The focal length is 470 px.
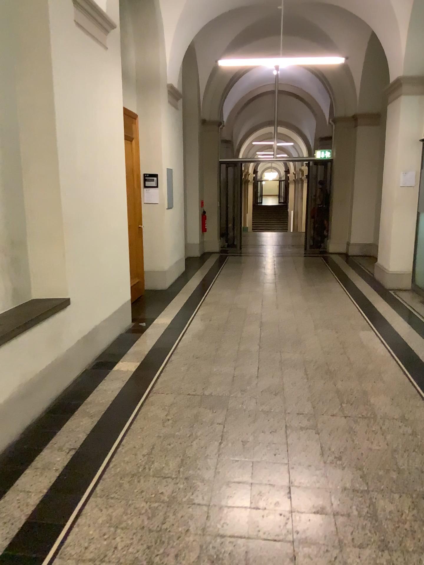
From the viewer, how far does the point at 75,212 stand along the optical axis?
381cm

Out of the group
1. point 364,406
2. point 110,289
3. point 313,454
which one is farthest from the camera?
point 110,289

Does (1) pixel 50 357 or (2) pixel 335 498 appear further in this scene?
(1) pixel 50 357

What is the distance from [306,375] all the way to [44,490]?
2206 millimetres

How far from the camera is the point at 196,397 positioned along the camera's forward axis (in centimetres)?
349

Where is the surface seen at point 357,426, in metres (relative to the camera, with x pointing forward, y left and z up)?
(3.05, -0.95, -0.97)

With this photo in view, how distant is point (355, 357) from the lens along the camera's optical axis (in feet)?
13.9

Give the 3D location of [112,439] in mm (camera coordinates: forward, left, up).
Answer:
(2906, 609, -1008)

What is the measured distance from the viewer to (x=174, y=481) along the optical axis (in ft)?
8.22

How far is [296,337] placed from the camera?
4785mm

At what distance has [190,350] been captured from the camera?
174 inches

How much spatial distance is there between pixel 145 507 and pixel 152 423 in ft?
2.71

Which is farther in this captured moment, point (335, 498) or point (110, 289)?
point (110, 289)

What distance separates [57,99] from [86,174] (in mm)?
707

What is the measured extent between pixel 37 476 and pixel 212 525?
101 centimetres

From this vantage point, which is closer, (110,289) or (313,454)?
(313,454)

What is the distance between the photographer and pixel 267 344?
4.61m

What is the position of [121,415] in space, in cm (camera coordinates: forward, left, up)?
(322, 62, -95)

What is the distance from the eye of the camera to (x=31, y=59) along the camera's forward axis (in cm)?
329

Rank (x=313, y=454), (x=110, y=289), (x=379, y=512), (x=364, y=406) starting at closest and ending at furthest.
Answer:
(x=379, y=512) → (x=313, y=454) → (x=364, y=406) → (x=110, y=289)

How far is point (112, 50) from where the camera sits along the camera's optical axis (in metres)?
4.57

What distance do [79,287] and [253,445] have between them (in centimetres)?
197

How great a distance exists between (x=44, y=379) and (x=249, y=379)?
5.13ft
